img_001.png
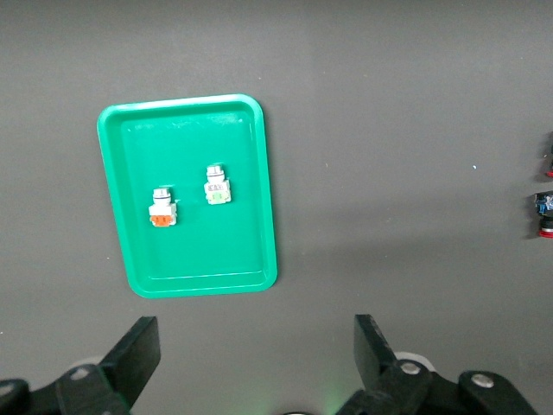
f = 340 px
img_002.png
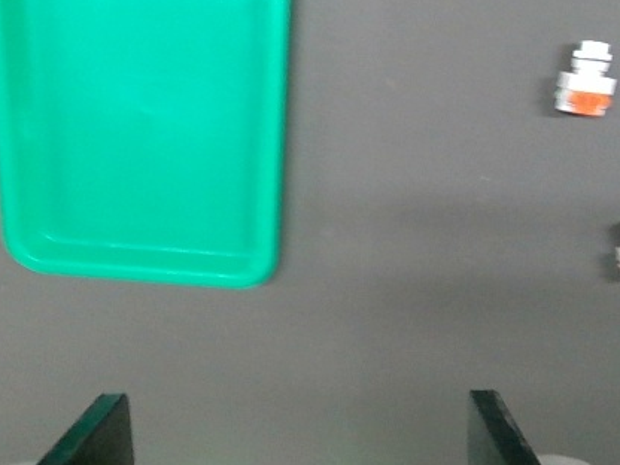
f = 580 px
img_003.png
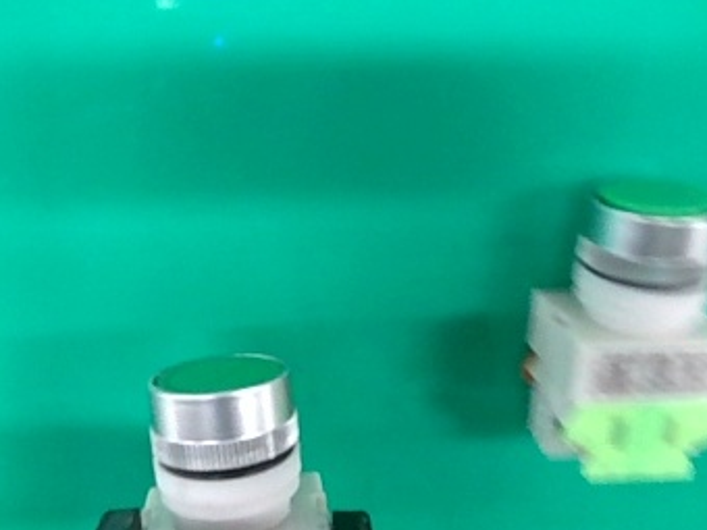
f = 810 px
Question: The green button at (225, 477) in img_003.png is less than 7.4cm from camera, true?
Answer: No.

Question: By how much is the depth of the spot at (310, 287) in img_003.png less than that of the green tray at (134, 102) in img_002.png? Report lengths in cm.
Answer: 36.0cm.

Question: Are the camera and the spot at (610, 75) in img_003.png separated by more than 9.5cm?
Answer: Yes.

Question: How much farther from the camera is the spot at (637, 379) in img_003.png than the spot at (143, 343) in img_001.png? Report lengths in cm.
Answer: 4.1cm.

